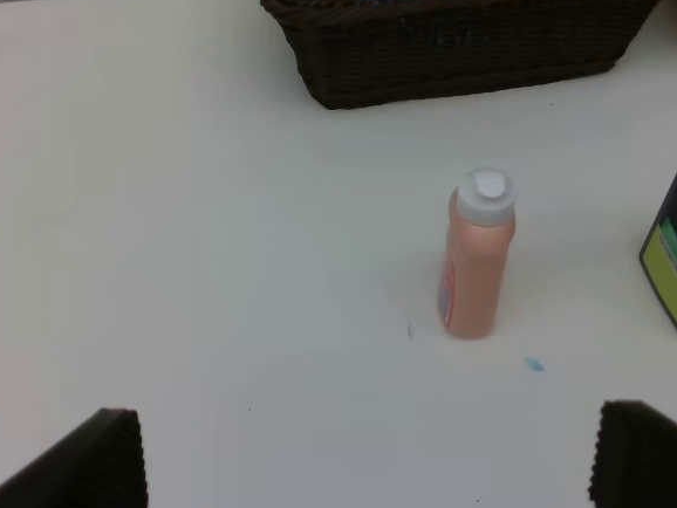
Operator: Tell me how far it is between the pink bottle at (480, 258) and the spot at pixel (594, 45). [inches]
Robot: 10.8
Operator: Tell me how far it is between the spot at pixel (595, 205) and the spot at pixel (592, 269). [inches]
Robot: 2.3
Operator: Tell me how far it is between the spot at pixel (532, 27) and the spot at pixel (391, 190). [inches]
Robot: 6.2
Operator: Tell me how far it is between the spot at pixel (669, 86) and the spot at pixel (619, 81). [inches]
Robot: 1.5
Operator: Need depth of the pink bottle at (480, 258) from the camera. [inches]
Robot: 14.0
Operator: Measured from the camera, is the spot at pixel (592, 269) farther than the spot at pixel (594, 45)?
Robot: No
